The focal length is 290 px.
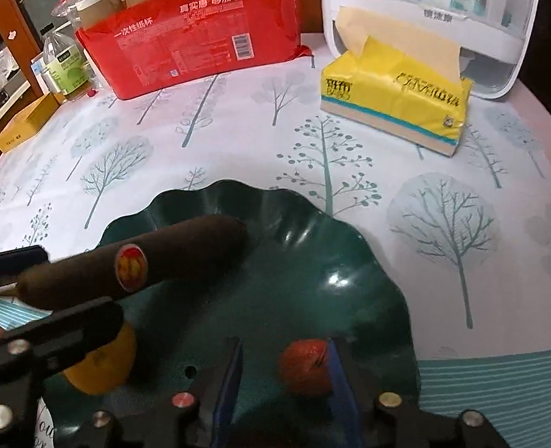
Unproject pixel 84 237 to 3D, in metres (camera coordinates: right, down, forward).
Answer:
(-0.180, 0.005, 0.226)

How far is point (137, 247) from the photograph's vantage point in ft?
0.444

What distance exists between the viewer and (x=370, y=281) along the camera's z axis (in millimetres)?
145

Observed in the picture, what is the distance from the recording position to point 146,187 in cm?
24.6

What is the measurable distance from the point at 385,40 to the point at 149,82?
1.023 ft

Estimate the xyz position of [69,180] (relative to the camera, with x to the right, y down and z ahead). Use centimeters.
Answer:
(-25.4, -6.5, 28.5)

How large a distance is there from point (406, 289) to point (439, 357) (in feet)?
0.157

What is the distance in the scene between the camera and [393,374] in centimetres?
11.5

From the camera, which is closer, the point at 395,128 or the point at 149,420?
the point at 149,420

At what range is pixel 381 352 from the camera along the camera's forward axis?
4.95 inches

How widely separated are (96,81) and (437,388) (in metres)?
0.673

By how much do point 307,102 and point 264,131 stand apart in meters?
0.065

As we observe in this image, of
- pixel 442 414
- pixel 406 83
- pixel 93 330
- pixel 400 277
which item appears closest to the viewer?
pixel 93 330

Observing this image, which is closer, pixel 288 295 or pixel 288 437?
pixel 288 437

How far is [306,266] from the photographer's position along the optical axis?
0.545ft

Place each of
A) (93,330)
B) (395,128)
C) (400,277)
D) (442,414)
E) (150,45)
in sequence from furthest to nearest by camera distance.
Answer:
(150,45) → (395,128) → (400,277) → (442,414) → (93,330)

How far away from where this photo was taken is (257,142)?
10.03 inches

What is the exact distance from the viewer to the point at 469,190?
19.9 cm

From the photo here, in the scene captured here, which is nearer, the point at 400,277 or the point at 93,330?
the point at 93,330

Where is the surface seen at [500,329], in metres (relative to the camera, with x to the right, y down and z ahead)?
(0.150, 0.063, 0.135)

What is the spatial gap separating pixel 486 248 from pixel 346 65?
194mm

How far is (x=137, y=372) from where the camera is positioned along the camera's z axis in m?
0.146

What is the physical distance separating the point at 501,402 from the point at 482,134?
258mm
